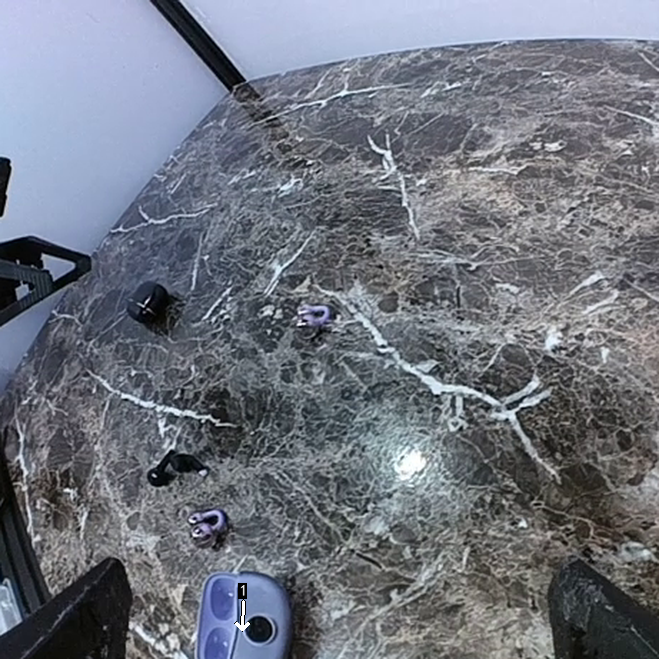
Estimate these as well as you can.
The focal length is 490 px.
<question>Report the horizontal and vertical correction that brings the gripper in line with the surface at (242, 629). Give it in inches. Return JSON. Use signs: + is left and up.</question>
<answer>{"left_in": 2.0, "up_in": -5.5}</answer>
